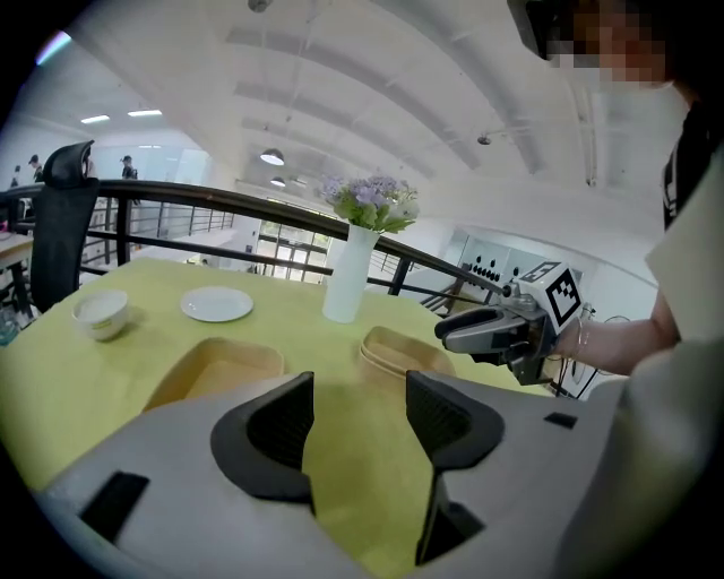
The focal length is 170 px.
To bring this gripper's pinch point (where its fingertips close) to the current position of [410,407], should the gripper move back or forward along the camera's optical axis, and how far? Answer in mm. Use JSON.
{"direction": "back", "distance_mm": 26}

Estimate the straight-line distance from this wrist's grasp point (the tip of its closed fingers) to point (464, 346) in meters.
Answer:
0.14

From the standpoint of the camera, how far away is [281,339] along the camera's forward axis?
0.29 meters

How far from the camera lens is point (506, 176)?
105.36 inches

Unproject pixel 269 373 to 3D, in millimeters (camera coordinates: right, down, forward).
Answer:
(-125, 115, 201)

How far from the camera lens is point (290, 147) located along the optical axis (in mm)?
3460

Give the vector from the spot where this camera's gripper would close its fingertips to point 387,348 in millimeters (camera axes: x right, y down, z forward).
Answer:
(44, 71, 232)

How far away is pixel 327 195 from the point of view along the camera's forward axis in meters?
0.31

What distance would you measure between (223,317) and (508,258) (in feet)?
19.33

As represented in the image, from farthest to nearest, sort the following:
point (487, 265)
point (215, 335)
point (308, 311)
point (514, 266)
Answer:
1. point (487, 265)
2. point (514, 266)
3. point (308, 311)
4. point (215, 335)

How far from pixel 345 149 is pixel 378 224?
15.595 ft

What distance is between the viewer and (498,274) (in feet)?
13.88

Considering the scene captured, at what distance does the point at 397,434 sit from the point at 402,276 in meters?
0.86

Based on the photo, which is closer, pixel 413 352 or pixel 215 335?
pixel 215 335

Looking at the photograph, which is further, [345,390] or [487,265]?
[487,265]

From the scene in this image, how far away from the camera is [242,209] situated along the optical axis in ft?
1.72

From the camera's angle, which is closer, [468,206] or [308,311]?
[308,311]

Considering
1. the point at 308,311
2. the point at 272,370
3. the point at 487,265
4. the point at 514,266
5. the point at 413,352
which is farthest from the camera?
the point at 487,265

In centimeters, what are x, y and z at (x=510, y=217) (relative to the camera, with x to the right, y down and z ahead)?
(318.4, -153.4, 282.6)

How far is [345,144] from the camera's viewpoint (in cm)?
347.5

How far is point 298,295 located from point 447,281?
3579mm

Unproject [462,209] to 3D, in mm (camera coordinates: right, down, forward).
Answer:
(2521, -2006, 3736)

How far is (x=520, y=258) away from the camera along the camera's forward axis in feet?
12.11

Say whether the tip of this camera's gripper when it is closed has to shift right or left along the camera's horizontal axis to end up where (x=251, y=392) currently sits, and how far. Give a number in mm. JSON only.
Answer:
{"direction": "left", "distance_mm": 55}

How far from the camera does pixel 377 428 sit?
0.600 feet

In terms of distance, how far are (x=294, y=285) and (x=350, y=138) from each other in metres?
4.53

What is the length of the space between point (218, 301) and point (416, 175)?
530.5 centimetres
